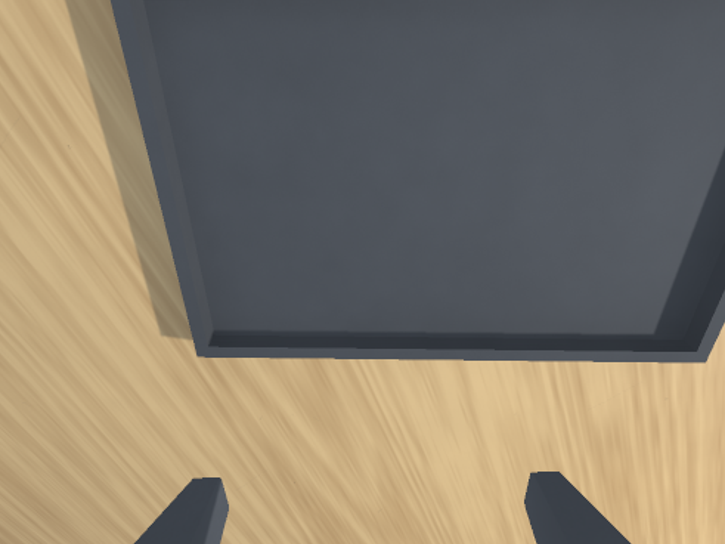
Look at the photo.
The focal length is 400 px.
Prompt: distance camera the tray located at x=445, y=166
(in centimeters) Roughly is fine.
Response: About 19 centimetres from the camera.

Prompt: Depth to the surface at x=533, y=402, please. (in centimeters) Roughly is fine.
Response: Roughly 26 centimetres from the viewpoint.

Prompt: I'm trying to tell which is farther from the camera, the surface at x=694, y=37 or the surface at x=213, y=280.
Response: the surface at x=213, y=280

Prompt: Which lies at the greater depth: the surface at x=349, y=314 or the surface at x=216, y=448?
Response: It's the surface at x=216, y=448.

